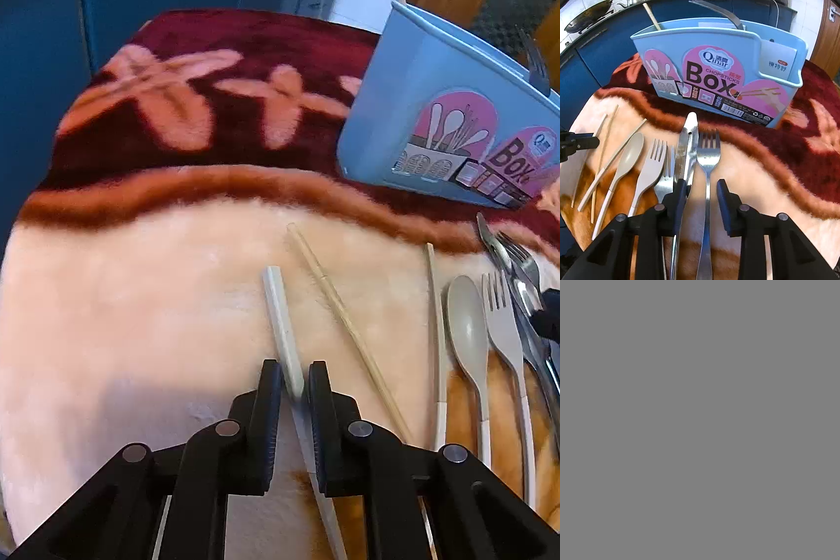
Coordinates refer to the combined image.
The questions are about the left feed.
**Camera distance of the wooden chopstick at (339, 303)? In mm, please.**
About 136 millimeters from the camera.

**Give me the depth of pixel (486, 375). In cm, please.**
Around 12.7 centimeters.

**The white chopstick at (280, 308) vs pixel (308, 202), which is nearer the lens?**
Pretty sure it's the white chopstick at (280, 308).

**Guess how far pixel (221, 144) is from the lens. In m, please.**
I'd say 0.170 meters.

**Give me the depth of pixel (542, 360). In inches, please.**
Somewhere near 5.6 inches.

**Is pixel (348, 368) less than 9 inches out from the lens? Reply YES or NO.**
YES

